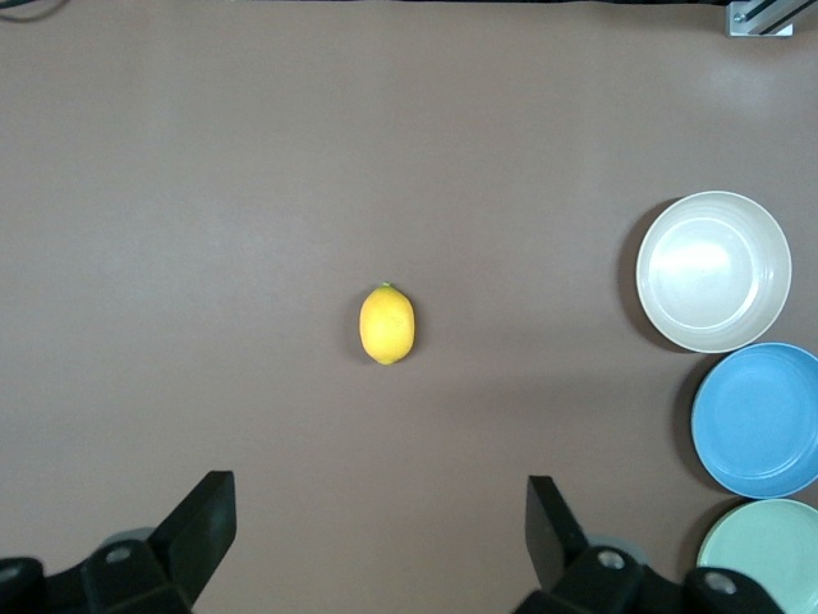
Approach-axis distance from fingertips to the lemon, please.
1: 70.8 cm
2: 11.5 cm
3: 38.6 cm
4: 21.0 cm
3
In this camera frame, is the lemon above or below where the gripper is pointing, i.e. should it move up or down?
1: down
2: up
2
